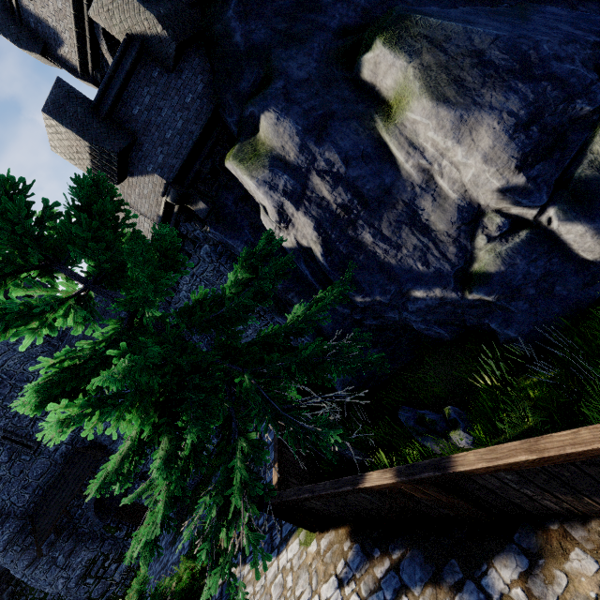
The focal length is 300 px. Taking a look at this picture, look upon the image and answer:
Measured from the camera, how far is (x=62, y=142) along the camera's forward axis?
798 cm

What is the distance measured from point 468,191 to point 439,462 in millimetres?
5108

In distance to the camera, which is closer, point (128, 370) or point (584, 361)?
point (128, 370)

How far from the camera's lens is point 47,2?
999cm

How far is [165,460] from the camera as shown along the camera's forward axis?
384 cm

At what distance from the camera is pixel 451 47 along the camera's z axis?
5352 millimetres

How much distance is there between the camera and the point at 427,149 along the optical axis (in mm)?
5934

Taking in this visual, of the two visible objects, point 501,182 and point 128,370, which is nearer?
point 128,370

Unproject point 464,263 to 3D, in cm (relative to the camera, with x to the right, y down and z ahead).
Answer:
(338, -74, 616)

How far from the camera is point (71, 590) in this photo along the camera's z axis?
53.4 feet

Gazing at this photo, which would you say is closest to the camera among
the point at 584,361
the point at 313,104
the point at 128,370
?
the point at 128,370

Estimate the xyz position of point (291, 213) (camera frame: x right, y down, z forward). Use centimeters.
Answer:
(-22, -211, 730)

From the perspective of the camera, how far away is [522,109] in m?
5.08

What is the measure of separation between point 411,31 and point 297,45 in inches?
107

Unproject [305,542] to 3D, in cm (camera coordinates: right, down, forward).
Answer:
(10, 451, 559)

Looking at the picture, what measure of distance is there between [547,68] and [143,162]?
9273 mm

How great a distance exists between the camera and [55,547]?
1638 cm

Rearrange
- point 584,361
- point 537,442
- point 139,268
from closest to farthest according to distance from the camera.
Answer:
point 537,442
point 139,268
point 584,361

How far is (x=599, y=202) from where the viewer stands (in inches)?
199

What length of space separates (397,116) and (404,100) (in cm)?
28

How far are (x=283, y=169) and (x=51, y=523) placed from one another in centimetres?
2156

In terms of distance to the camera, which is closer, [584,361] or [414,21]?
[584,361]

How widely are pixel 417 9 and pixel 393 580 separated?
941 cm
